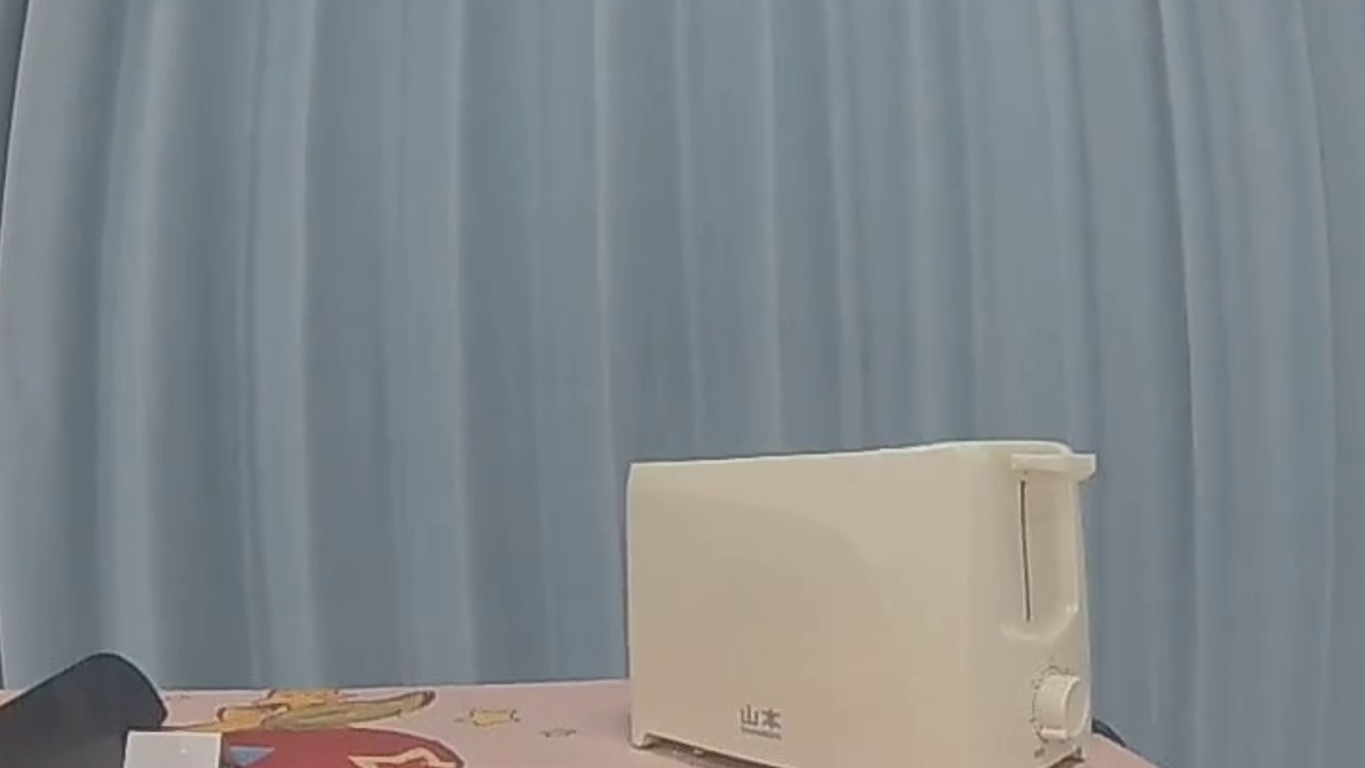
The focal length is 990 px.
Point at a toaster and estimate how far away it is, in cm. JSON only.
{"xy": [865, 620], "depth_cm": 42.3}
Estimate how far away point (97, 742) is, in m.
0.427
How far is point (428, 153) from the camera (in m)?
1.173
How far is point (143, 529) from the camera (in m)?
1.130
